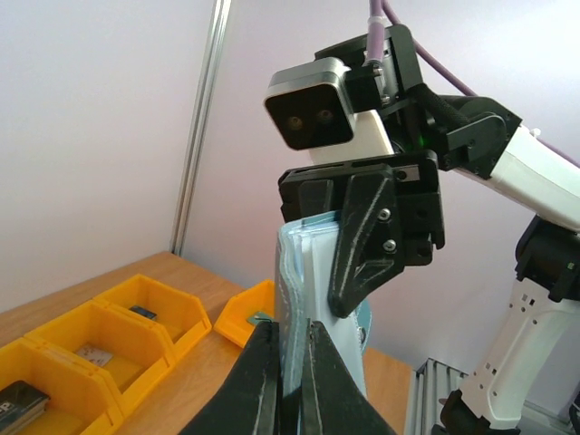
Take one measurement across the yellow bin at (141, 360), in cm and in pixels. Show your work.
Real span: about 17.8 cm
Edges: (69, 312), (157, 383)
Apparent span = sqrt((157 - 69)^2 + (383 - 312)^2) = 113 px
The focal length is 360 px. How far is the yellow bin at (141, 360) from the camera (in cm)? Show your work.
Depth = focal length * real span / apparent span = 360 * 17.8 / 113 = 56.7 cm
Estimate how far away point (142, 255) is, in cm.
92.0
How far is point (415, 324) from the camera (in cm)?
81.5
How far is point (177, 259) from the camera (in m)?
0.96
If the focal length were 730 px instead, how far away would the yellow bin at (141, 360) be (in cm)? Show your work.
Depth = focal length * real span / apparent span = 730 * 17.8 / 113 = 115.0 cm
